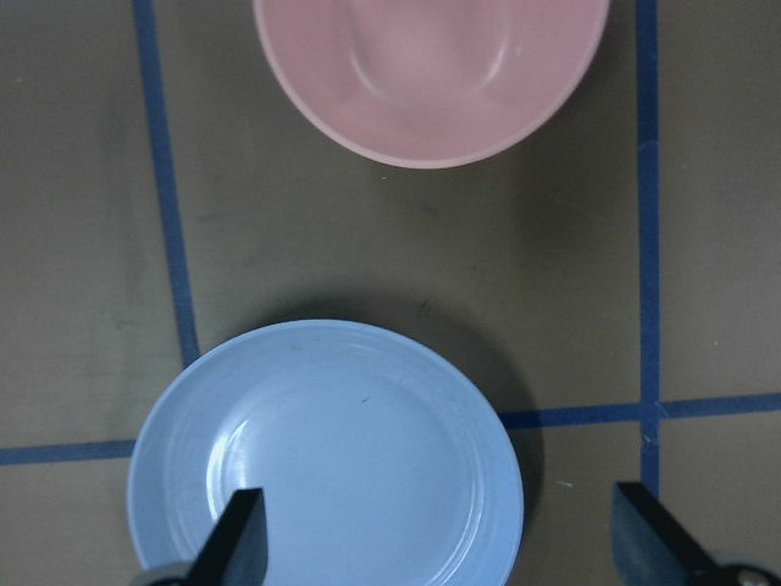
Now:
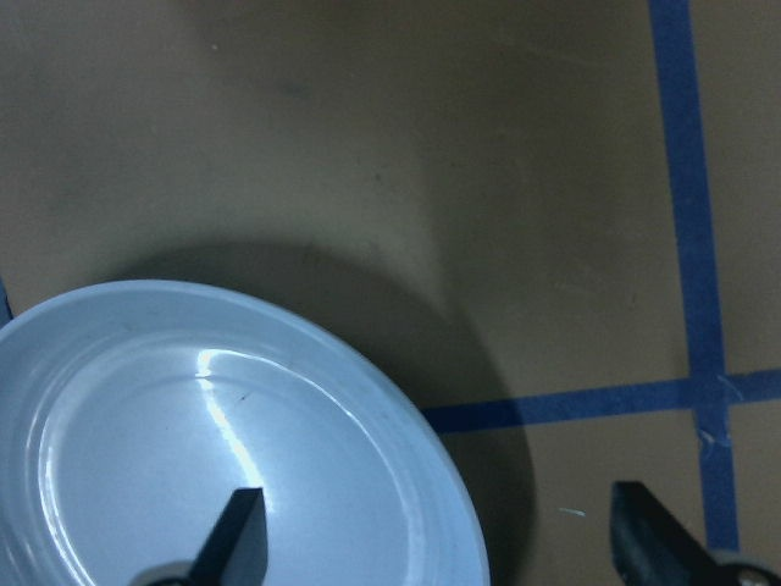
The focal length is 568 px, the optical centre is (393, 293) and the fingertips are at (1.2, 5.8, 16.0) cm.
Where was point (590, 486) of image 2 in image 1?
[576, 467]
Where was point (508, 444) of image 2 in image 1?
[530, 439]
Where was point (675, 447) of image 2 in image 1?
[628, 444]
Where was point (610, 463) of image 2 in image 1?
[590, 453]
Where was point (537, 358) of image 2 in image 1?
[554, 386]
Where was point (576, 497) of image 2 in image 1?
[568, 474]
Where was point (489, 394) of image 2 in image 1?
[523, 407]
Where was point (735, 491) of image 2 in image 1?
[659, 472]
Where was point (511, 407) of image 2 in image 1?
[536, 415]
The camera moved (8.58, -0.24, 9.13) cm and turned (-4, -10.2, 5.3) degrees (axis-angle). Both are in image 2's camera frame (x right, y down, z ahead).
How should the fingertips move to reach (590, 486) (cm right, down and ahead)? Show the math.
In image 1: (576, 467)
Lens distortion: small
Corrected for the turn = (576, 467) rotated by (4, 10.2, -5.3) degrees = (706, 413)
Shift in x = 706 - 590 = 116 px
Pixels from centre = 706 - 393 = 313 px
Depth = (focal length * move right - pixels from centre * move ahead) / shift = (568 * 8.58 - 313 * 9.13) / 116 = (4873.44 - 2857.69) / 116 = 2015.75 / 116 = 17.4 cm
Right of the camera = (x - centre x) * depth / focal length = (590 - 393) * 17.4 / 568 = 6.0 cm
Down from the camera = (y - centre y) * depth / focal length = (486 - 293) * 17.4 / 568 = 5.9 cm
From the fingertips = (right, down, depth) - fingertips = (6.0, 5.9, 17.4) - (1.2, 5.8, 16.0) = (4.8, 0.1, 1.4) cm
Would the fingertips close on that exact spot? maybe
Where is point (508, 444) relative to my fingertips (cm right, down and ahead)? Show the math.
In image 1: (530, 439)
Lens distortion: small
Corrected for the turn = (530, 439) rotated by (4, 10.2, -5.3) degrees = (652, 387)
Shift in x = 652 - 508 = 144 px
Pixels from centre = 652 - 393 = 259 px
Depth = (focal length * move right - pixels from centre * move ahead) / shift = (568 * 8.58 - 259 * 9.13) / 144 = (4873.44 - 2364.67) / 144 = 2508.77 / 144 = 17.4 cm
Right of the camera = (x - centre x) * depth / focal length = (508 - 393) * 17.4 / 568 = 3.5 cm
Down from the camera = (y - centre y) * depth / focal length = (444 - 293) * 17.4 / 568 = 4.6 cm
From the fingertips = (right, down, depth) - fingertips = (3.5, 4.6, 17.4) - (1.2, 5.8, 16.0) = (2.3, -1.2, 1.4) cm
Would the fingertips close on that exact spot? no
